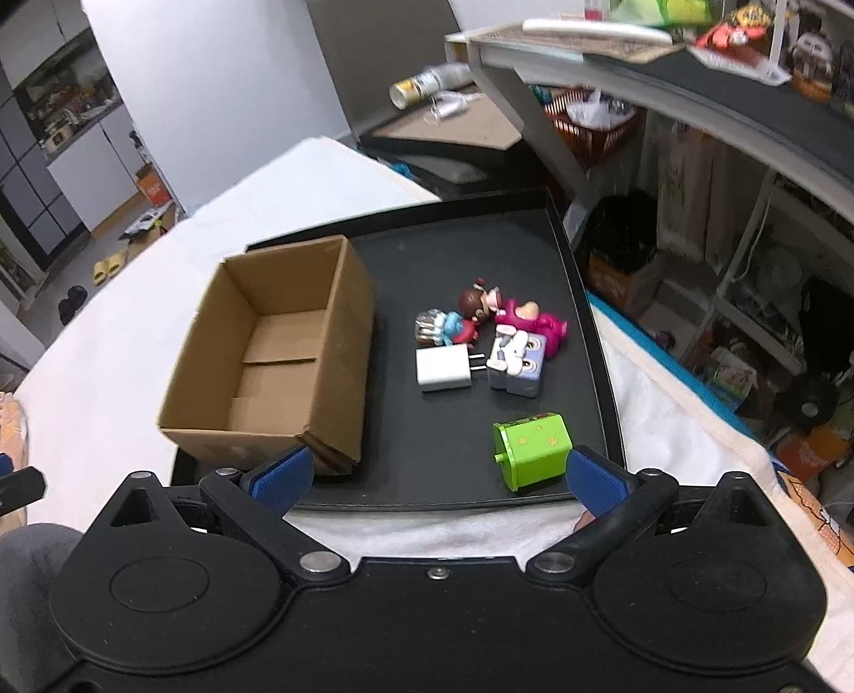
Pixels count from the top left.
> If this image were displayed mirrored, would the part of the empty open cardboard box near (277, 362) show up on the right or left half?
right
> With sorted(objs, key=lambda o: o.x), would the empty open cardboard box near (277, 362) appear after or before a detection at the image's centre column?
before
